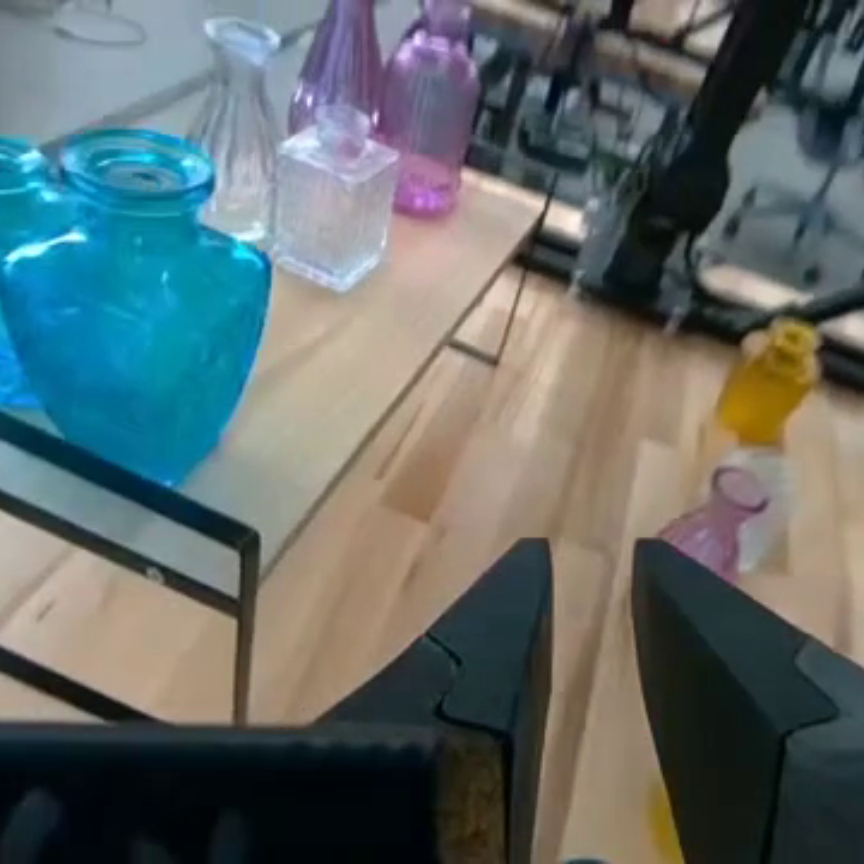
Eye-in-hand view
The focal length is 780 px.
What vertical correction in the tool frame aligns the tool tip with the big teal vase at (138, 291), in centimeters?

1.5 up

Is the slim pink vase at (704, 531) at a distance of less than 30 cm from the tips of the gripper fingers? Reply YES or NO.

NO

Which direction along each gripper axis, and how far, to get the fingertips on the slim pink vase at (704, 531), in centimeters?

9.7 right, 16.4 down, 34.0 forward

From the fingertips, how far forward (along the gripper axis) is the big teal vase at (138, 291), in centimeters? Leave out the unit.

15.4

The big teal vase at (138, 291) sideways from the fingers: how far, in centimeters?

13.7 left

